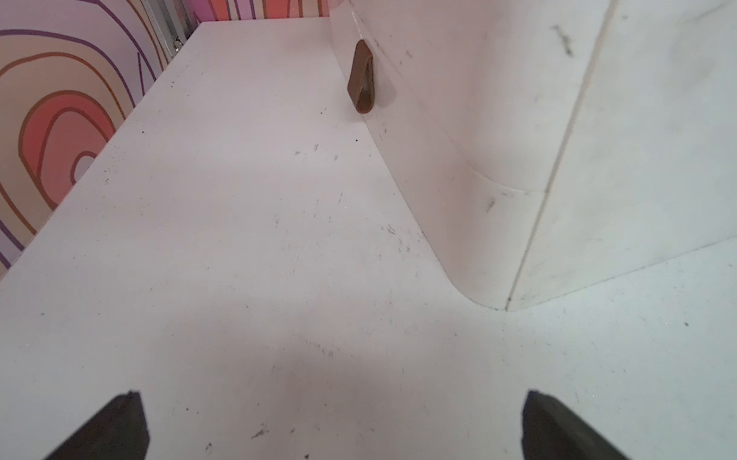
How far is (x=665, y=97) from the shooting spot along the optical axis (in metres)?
0.123

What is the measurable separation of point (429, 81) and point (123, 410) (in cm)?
13.8

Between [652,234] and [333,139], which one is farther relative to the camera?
[333,139]

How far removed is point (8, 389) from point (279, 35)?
12.81 inches

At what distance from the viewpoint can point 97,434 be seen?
0.078 meters

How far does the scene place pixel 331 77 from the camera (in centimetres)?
32.5

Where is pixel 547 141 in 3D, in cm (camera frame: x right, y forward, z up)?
(5.2, 12.3, 2.5)

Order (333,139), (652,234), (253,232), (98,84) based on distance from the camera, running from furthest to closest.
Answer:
(98,84) > (333,139) > (253,232) > (652,234)

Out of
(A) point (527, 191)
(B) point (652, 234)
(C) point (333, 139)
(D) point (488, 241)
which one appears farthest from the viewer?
(C) point (333, 139)

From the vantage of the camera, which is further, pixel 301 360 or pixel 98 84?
pixel 98 84

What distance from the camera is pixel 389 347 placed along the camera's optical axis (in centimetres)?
19.2

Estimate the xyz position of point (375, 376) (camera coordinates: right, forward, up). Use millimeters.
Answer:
(2, 185, -60)

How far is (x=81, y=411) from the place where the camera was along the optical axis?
18.1 cm

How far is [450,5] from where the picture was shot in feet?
0.401

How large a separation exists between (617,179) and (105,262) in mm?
259

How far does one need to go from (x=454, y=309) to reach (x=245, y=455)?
0.109 metres

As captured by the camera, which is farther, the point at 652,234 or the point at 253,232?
the point at 253,232

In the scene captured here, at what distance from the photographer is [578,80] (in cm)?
10.9

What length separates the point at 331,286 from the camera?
0.211m

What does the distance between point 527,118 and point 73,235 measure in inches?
10.58

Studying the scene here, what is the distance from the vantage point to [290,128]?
288 mm

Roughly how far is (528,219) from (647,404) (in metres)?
0.088

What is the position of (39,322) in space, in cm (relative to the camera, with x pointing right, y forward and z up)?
(-18.1, 20.9, -4.7)
